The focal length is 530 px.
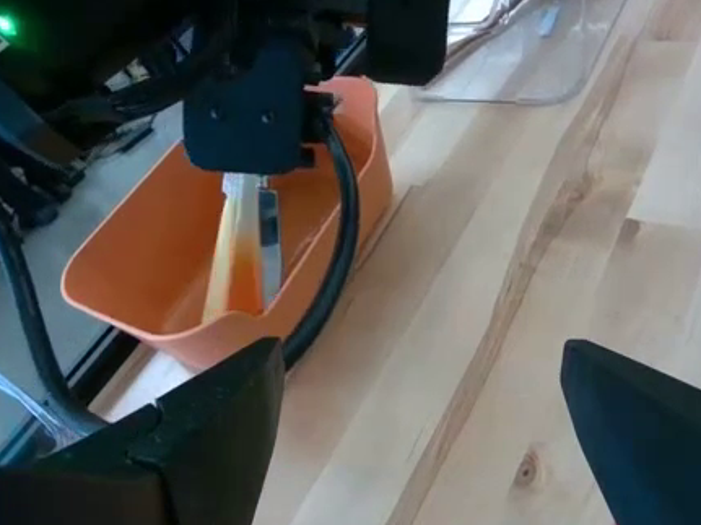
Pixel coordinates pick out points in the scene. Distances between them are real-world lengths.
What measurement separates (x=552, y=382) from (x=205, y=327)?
0.565 feet

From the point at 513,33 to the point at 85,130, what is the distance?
1.313 ft

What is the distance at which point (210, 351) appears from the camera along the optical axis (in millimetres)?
284

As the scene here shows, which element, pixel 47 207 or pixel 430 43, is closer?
pixel 430 43

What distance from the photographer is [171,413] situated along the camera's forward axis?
73mm

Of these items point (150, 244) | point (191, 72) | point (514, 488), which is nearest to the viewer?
point (191, 72)

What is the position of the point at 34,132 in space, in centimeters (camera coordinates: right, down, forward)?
(-8.1, -3.4, 14.0)

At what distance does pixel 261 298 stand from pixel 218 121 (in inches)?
5.31

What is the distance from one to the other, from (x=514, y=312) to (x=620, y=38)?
25.4cm

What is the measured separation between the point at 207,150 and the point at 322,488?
0.171 metres

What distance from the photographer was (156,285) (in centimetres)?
37.0

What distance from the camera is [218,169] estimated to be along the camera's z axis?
0.732ft

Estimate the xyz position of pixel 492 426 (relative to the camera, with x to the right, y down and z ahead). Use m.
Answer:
(0.068, 0.079, 0.249)

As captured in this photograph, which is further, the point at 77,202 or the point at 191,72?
the point at 77,202

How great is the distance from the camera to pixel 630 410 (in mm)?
80

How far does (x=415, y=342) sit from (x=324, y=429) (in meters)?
0.069

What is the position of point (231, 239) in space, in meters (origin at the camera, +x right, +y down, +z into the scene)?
(-0.076, -0.015, 0.345)

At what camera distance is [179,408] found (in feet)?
0.245

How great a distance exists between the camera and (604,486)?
0.089 m

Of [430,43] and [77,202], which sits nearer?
[430,43]

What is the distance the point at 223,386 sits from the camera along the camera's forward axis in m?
0.082

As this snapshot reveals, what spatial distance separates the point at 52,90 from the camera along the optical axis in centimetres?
13.7

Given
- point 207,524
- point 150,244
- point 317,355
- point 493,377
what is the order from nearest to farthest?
point 207,524 → point 493,377 → point 317,355 → point 150,244
